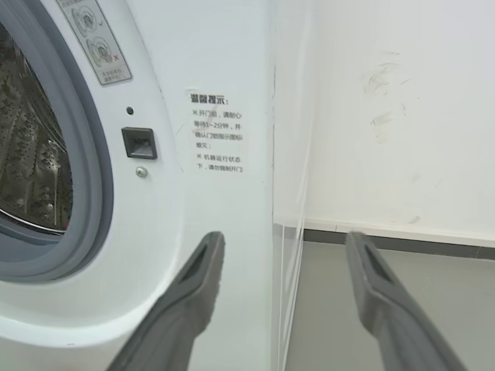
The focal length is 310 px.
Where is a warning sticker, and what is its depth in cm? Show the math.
Pixel: (219, 139)
Endpoints: (214, 92), (221, 173)
Size in the image = √((221 − 214)² + (173 − 92)²) = 81 px
True size ≈ 4.8 cm
Distance = focal length × true size / size in the image = 310 × 4.8 / 81 = 18.4 cm
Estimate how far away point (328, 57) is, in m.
0.692
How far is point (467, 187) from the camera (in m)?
0.782
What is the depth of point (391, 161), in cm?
78.5
